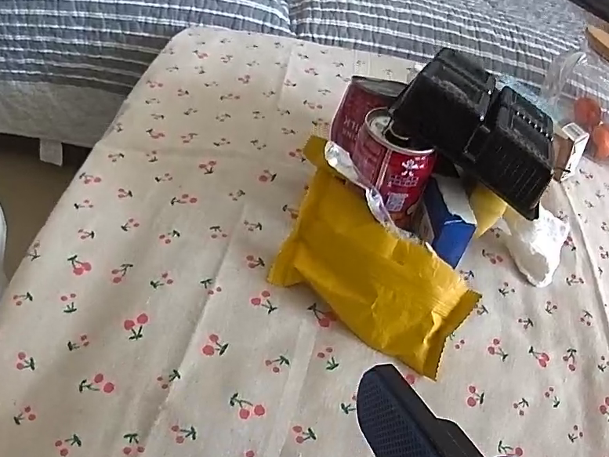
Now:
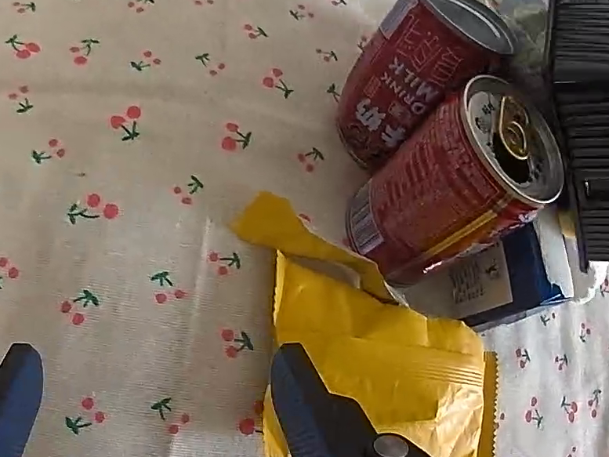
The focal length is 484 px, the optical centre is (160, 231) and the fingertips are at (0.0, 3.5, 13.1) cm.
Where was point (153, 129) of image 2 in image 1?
[221, 170]
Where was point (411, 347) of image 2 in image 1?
[380, 256]
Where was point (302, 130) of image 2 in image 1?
[308, 175]
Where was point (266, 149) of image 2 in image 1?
[284, 182]
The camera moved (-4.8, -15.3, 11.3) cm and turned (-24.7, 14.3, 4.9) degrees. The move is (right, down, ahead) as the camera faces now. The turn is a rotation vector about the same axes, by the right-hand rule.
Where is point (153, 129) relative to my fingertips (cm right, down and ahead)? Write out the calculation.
Same point in image 1: (221, 170)
Lens distortion: small
With the camera's turn undone = (221, 170) rotated by (24.7, -14.3, -4.9) degrees = (81, -72)
Shift in y = -72 - 129 = -201 px
Pixels from centre = -72 - 231 = -303 px
Depth = (focal length * move down - pixels from centre * move ahead) / shift = (484 * (-15.3) - (-303) * 11.3) / (-201) = (-7405.2 - (-3423.9)) / (-201) = -3981.3 / (-201) = 19.8 cm
Right of the camera = (x - centre x) * depth / focal length = (153 - 160) * 19.8 / 484 = -0.3 cm
Down from the camera = (y - centre y) * depth / focal length = (129 - 231) * 19.8 / 484 = -4.2 cm
Offset = (right, down, depth) - fingertips = (-0.3, -4.2, 19.8) - (0.0, 3.5, 13.1) = (-0.3, -7.7, 6.7) cm
Would closing now pinch that exact spot? no
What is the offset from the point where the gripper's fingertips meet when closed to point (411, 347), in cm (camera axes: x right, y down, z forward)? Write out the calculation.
Same point in image 1: (380, 256)
Lens distortion: significant, but it mostly cancels in the depth
With the camera's turn undone = (380, 256) rotated by (24.7, -14.3, -4.9) degrees = (249, 29)
Shift in y = 29 - 347 = -318 px
Pixels from centre = 29 - 231 = -202 px
Depth = (focal length * move down - pixels from centre * move ahead) / shift = (484 * (-15.3) - (-202) * 11.3) / (-318) = (-7405.2 - (-2282.6)) / (-318) = -5122.6 / (-318) = 16.1 cm
Right of the camera ≈ 9.5 cm
Down from the camera ≈ 4.4 cm
Offset = (right, down, depth) - fingertips = (9.5, 4.4, 16.1) - (0.0, 3.5, 13.1) = (9.5, 0.9, 3.0) cm
Would closing now pinch that exact spot? no
